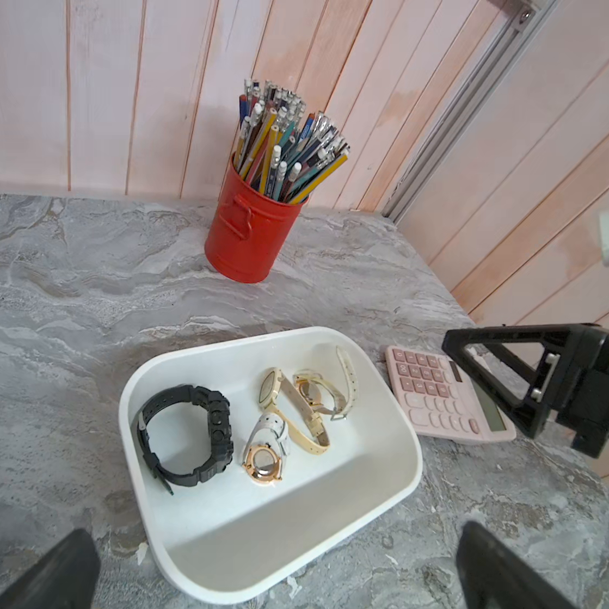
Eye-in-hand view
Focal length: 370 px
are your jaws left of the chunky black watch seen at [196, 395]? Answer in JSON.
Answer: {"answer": false}
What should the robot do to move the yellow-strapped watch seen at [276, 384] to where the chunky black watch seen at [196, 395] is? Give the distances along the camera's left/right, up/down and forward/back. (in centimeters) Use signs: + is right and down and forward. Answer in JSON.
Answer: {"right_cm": -6.7, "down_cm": 0.4, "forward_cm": -3.5}
